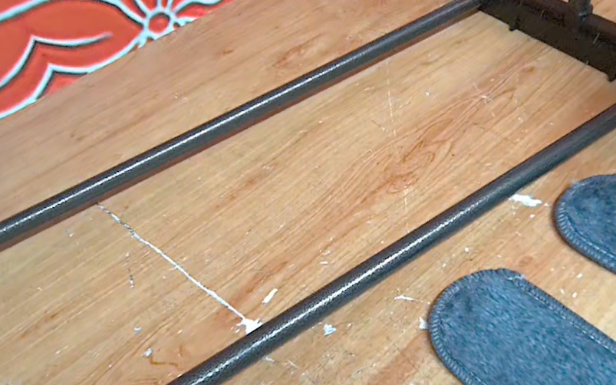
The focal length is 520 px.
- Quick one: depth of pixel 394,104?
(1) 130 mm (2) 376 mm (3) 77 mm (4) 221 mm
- (2) 376 mm
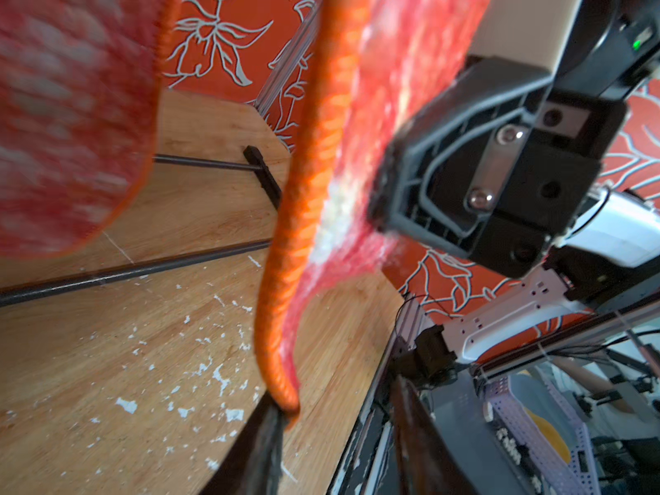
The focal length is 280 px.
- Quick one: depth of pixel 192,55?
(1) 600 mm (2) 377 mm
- (1) 600 mm
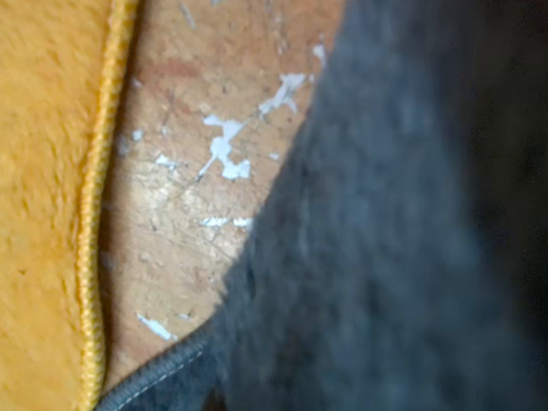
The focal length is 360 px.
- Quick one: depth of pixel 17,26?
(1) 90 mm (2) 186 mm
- (1) 90 mm
